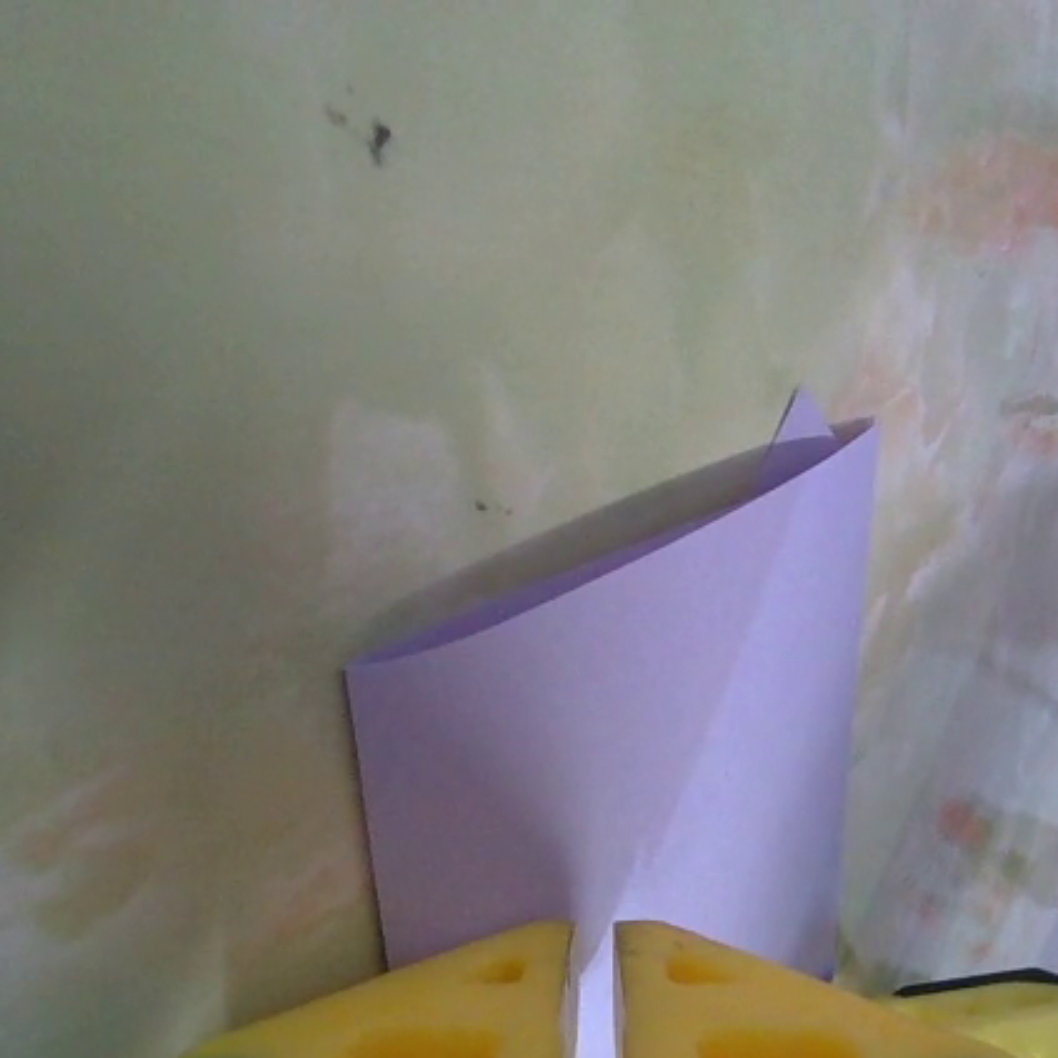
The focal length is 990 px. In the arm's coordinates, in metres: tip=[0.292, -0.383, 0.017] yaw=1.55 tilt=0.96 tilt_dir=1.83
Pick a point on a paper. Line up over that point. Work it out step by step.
Paper: pixel (611, 744)
Spot straight below the gripper: (567, 896)
Offset right in the image ≈ 0.008 m
Offset up in the image ≈ 0.014 m
Image right, in the arm's axes = (cos(yaw), sin(yaw)) = (cos(1.55), sin(1.55)) = (0.021, 1.000)
Image up, in the arm's axes = (-sin(yaw), cos(yaw)) = (-1.000, 0.021)
Move = offset right × image right + offset up × image up = 0.008 × (0.021, 1.000) + 0.014 × (-1.000, 0.021) = (-0.014, 0.008) m
New position = tip + move = (0.292, -0.383) + (-0.014, 0.008) = (0.278, -0.375) m
Length of the move = √((-0.014)² + 0.008²) = 0.016 m
Lined up before moving (within 0.02 m)? 0.016 < 0.02, so yes
